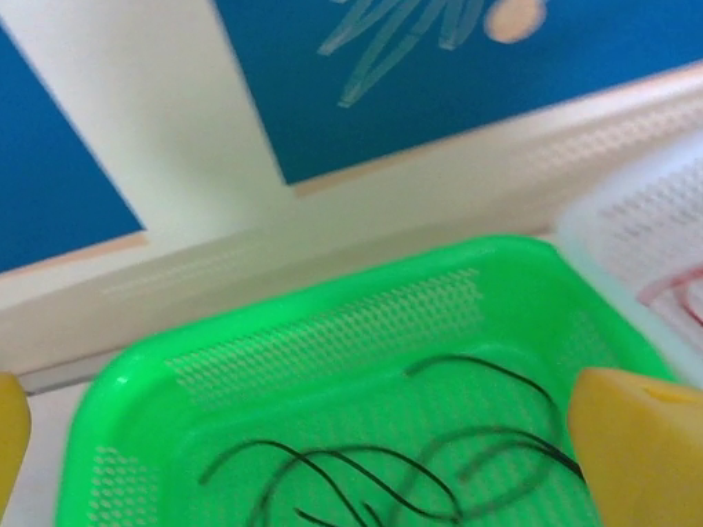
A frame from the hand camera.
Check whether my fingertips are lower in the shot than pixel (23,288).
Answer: Yes.
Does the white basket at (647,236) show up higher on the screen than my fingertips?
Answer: Yes.
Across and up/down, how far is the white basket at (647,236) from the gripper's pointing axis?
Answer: Go 27.0 centimetres right and 13.2 centimetres down.
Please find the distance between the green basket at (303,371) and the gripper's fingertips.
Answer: That's about 35.5 centimetres.
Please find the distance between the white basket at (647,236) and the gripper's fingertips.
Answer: That's about 41.6 centimetres.
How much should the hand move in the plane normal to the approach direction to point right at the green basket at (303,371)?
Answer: You'd move 1.0 centimetres right and 24.0 centimetres down.
